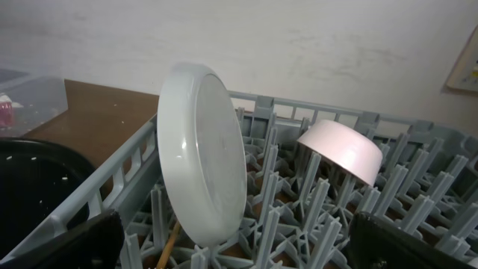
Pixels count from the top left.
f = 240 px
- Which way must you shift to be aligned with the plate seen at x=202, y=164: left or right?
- Hmm, left.
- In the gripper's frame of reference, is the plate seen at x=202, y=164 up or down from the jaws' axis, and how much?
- It's 1 inch down in the gripper's frame.
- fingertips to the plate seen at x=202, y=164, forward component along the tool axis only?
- Approx. 3 inches.
